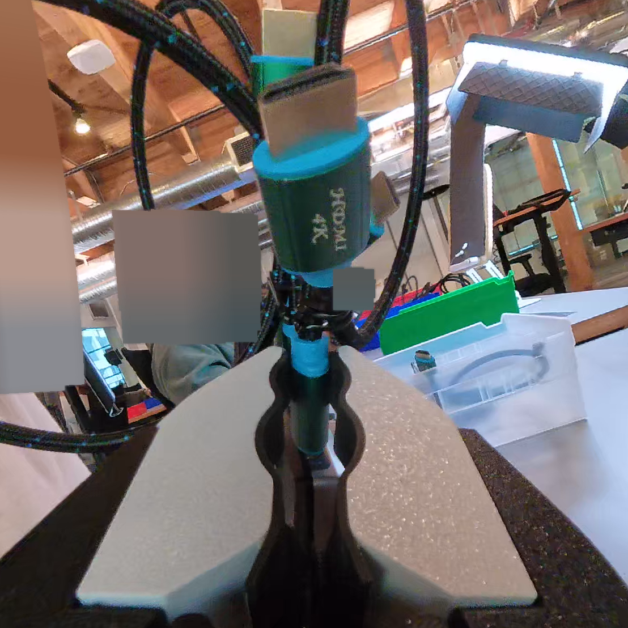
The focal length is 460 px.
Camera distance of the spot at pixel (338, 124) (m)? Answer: 0.093 m
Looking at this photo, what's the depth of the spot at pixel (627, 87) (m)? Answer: 0.835 m
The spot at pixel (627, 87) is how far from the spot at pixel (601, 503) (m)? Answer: 0.809 m
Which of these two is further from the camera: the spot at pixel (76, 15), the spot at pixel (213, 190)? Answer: the spot at pixel (213, 190)
